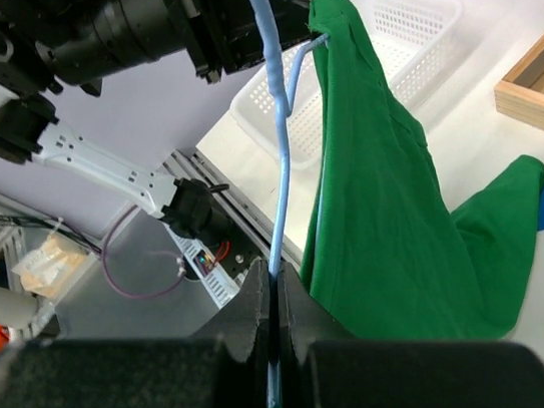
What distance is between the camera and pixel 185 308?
2.294ft

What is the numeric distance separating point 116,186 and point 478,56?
0.599 m

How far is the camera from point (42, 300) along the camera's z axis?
3.118 ft

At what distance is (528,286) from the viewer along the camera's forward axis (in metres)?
0.441

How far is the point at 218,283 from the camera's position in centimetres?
68.3

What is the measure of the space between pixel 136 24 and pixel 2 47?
11.0cm

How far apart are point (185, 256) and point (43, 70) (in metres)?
0.494

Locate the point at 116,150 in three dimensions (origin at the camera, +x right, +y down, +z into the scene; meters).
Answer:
(-0.344, -0.117, 0.875)

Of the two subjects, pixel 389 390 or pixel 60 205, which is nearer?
pixel 389 390

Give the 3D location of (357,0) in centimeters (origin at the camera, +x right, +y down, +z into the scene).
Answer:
(15.6, -37.3, 72.2)

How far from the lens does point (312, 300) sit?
0.325 feet

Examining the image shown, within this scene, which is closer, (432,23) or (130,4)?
(130,4)

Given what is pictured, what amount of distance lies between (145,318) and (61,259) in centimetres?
30.7

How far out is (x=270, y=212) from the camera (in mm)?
700

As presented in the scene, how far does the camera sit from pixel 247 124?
26.29 inches

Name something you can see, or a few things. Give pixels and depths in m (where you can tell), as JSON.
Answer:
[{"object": "white basket", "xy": [396, 30], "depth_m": 0.704}, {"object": "blue hanger", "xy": [283, 170]}]

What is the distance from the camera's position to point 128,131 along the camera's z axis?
0.867 meters

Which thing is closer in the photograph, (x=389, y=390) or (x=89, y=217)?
(x=389, y=390)
